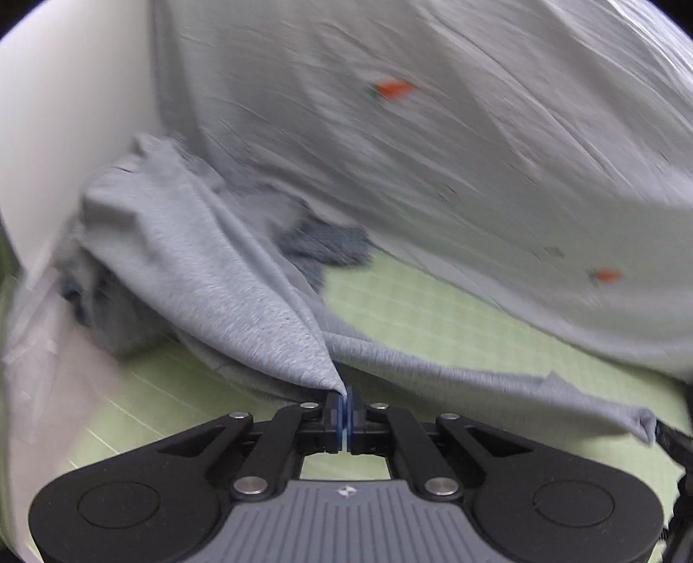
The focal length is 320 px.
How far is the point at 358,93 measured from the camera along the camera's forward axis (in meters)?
0.401

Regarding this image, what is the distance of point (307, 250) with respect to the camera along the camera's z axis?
502 mm

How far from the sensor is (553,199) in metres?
0.385

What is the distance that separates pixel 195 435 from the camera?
0.080 meters

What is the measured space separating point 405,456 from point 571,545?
4.6cm

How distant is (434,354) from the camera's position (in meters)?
0.442

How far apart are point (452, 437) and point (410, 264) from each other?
0.517 metres

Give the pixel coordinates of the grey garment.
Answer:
(208,277)

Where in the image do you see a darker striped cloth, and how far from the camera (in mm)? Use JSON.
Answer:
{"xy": [325, 244], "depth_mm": 528}

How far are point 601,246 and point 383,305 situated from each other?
1.282ft

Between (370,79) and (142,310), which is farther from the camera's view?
(370,79)

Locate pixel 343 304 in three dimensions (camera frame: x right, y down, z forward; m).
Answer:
(-0.004, -0.017, 0.479)

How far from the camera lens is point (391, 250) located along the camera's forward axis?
583 millimetres

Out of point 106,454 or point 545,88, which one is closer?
point 106,454

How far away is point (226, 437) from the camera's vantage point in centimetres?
7.9

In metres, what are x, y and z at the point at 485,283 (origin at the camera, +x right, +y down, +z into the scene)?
(0.252, -0.059, 0.547)

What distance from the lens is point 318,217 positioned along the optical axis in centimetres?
58.2

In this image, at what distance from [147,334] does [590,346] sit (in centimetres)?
74.2
